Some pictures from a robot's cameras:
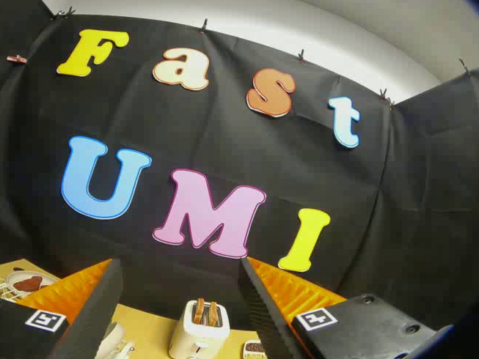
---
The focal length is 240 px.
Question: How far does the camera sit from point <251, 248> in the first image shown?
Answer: Roughly 86.8 centimetres

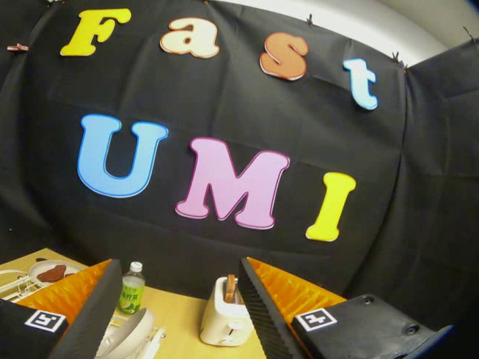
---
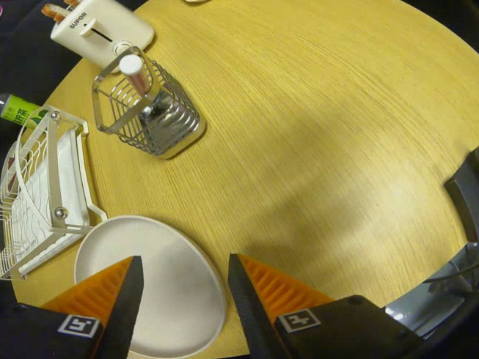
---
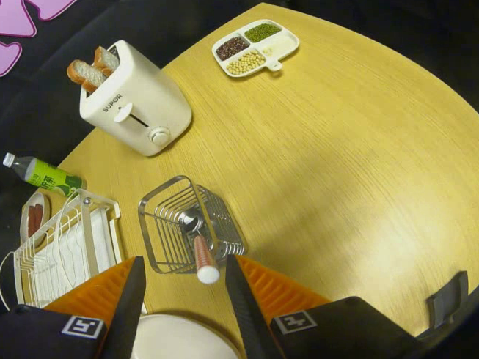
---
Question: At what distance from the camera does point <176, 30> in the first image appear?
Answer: Roughly 93.1 centimetres

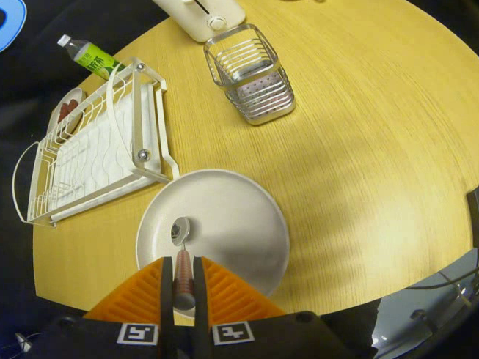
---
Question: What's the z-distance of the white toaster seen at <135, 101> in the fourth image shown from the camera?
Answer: Roughly 28.5 centimetres

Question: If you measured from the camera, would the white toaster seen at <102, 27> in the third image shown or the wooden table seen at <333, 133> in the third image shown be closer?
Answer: The wooden table

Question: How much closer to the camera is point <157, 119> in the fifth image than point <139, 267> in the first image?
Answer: 37.9 centimetres

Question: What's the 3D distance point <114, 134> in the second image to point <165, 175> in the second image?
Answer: Roughly 24.6 centimetres

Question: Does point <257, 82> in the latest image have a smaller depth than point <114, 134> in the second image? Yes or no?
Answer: Yes

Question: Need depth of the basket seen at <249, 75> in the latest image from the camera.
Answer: Roughly 20.0 centimetres

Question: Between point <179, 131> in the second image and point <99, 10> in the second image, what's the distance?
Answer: Roughly 87.6 centimetres

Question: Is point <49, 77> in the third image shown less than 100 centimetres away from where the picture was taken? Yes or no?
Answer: Yes

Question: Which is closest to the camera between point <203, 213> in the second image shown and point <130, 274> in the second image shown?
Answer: Point <130, 274> in the second image shown

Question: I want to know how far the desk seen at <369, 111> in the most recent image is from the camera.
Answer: Roughly 23.6 centimetres

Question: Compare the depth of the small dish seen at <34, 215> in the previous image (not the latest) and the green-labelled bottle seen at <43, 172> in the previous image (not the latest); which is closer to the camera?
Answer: The green-labelled bottle

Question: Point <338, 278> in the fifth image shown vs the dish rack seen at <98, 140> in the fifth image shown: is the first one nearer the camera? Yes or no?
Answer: Yes

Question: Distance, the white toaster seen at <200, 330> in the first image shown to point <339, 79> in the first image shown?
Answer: Roughly 139.6 centimetres

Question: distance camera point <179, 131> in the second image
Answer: Roughly 78.4 centimetres

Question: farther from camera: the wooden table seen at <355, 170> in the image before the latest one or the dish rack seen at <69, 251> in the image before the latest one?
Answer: The dish rack

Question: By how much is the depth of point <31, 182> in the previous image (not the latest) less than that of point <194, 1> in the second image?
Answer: 47.2 centimetres

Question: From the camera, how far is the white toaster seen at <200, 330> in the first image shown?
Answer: Roughly 47.4 centimetres

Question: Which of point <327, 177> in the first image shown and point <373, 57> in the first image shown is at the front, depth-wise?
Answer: Point <327, 177> in the first image shown

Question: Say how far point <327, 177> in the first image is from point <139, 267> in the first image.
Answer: Roughly 85.8 centimetres

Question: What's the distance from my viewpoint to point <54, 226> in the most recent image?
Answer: Roughly 43.1 centimetres

